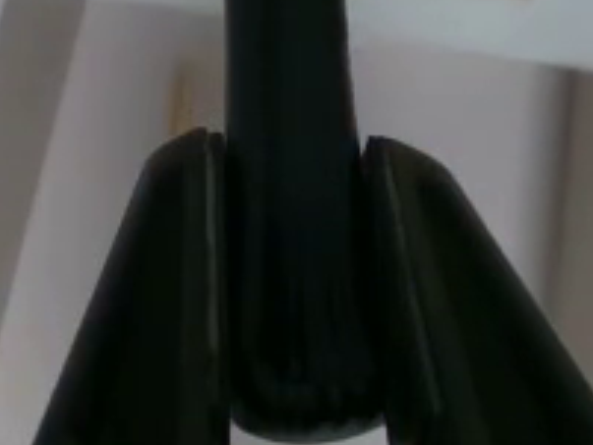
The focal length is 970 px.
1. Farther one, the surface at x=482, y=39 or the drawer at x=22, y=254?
drawer at x=22, y=254
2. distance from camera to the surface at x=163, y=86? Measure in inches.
24.9
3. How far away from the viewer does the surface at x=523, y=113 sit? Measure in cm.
64.0
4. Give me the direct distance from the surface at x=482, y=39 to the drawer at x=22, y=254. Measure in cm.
30.5
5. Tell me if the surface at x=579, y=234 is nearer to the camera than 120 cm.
Yes.
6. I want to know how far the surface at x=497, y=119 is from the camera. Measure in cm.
63.8
